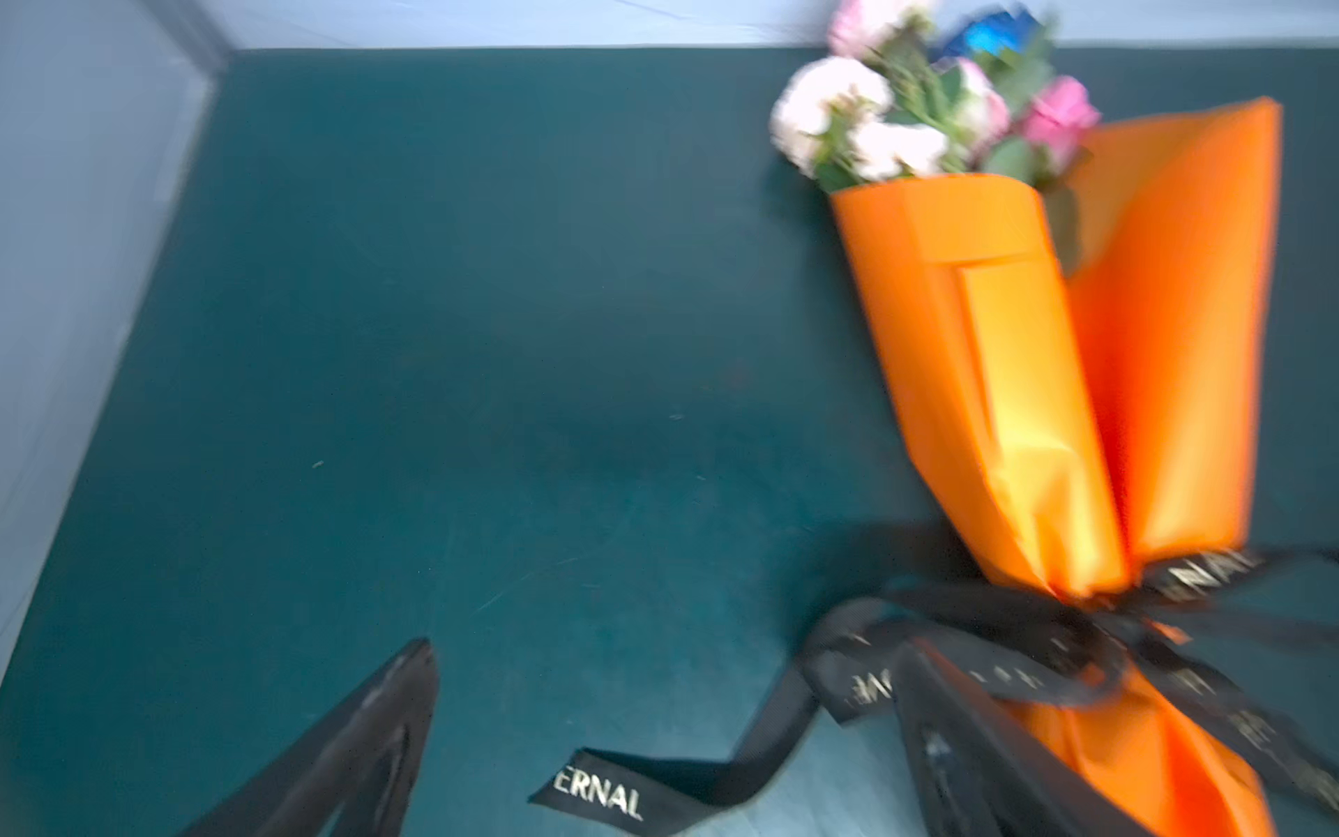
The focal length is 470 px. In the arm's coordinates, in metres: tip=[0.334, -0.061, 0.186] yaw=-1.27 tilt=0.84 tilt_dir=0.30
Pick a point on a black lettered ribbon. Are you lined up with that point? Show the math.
Black lettered ribbon: pixel (1015, 616)
Going straight down, the gripper lands at: (655, 633)
Gap right in the image ≈ 0.169 m
Gap up in the image ≈ 0.008 m
Image right, in the arm's axes = (cos(yaw), sin(yaw)) = (cos(-1.27), sin(-1.27)) = (0.296, -0.955)
Image up, in the arm's axes = (-sin(yaw), cos(yaw)) = (0.955, 0.296)
Move = gap right × image right + gap up × image up = 0.169 × (0.296, -0.955) + 0.008 × (0.955, 0.296) = (0.058, -0.159) m
Target = tip + move = (0.334, -0.061) + (0.058, -0.159) = (0.392, -0.220) m
Length of the move = √(0.058² + (-0.159)²) = 0.169 m
Lined up (within 0.02 m)? 0.169 ≥ 0.02, so no
